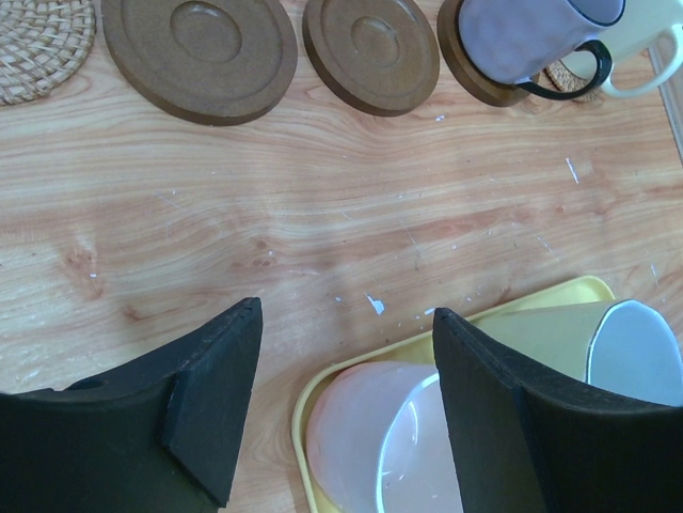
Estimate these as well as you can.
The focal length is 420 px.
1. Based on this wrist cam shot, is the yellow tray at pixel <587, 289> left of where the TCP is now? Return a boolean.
false
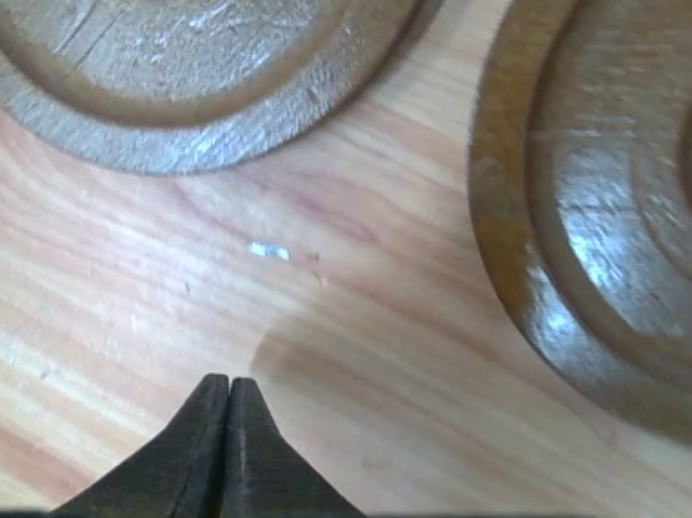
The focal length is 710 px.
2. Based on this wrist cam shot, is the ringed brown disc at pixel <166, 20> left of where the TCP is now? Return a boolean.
true
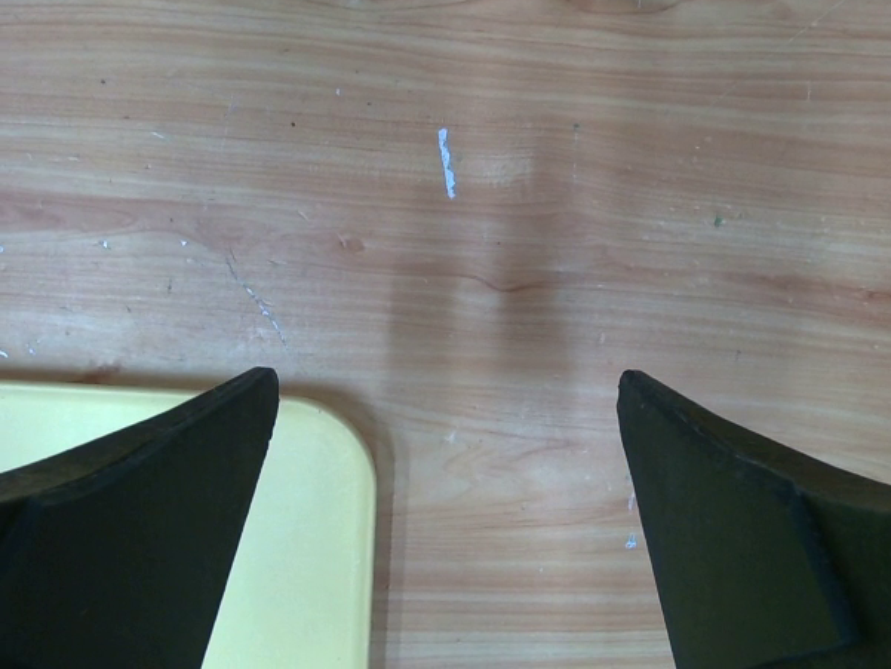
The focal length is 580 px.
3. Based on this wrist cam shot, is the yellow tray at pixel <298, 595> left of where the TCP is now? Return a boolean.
true
